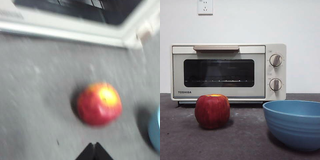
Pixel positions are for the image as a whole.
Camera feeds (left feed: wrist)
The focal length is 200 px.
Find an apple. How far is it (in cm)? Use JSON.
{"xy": [99, 103], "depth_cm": 32.1}
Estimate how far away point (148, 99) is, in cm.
49.7
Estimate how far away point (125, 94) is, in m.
0.462
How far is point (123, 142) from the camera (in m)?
0.391
